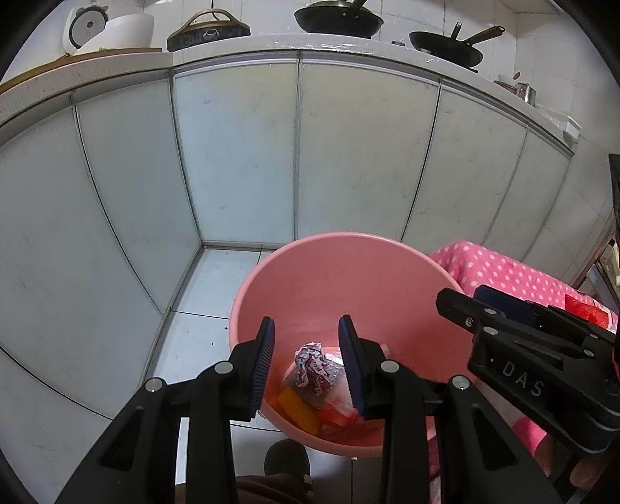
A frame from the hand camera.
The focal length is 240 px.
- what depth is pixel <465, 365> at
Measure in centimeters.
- Approximately 16.7 centimeters.
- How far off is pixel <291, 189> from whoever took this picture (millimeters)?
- Estimated at 728 millimeters.
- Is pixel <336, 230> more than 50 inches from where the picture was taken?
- No
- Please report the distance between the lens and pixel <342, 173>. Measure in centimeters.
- That's 68.4 centimeters.
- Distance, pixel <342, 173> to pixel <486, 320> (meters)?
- About 0.667 meters.
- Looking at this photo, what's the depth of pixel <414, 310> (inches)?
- 10.2 inches from the camera.
